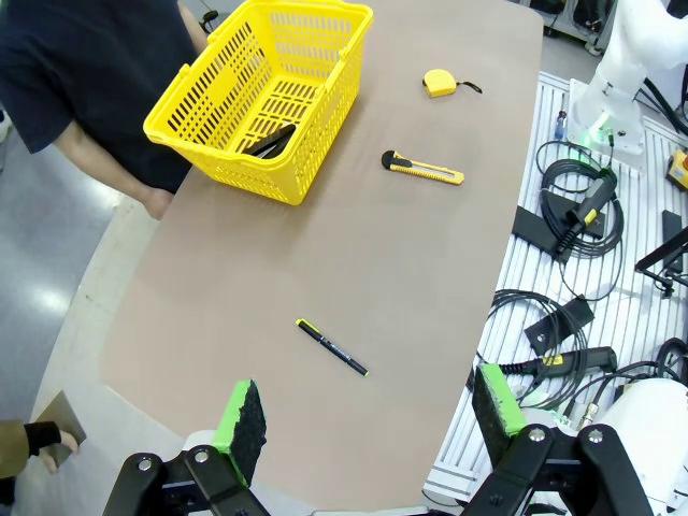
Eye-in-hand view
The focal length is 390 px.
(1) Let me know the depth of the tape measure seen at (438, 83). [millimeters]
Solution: about 688 mm
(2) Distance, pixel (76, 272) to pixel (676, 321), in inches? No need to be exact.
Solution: about 94 in
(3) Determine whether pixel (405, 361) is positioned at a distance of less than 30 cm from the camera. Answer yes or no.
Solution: no
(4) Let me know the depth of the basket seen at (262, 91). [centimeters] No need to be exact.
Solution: about 74 cm
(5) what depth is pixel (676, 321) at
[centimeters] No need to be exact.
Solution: about 63 cm
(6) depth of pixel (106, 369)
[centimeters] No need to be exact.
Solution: about 60 cm
